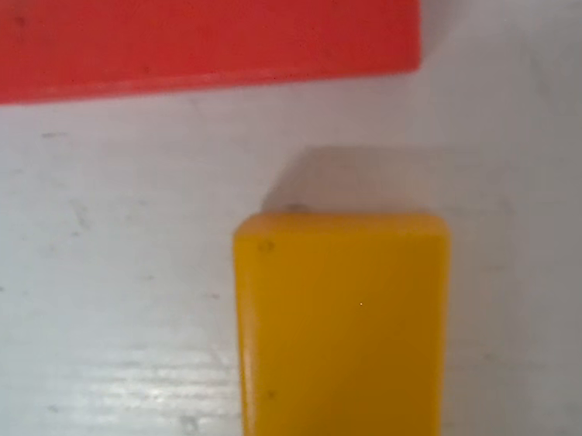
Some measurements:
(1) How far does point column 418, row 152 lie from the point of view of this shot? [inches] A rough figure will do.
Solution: 3
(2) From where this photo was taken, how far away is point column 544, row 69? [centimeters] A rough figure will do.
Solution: 7
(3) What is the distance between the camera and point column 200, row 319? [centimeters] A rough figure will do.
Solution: 9
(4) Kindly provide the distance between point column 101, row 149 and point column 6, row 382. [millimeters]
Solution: 45
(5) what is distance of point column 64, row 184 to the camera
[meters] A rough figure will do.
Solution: 0.09
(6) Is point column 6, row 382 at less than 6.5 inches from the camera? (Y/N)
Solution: Y
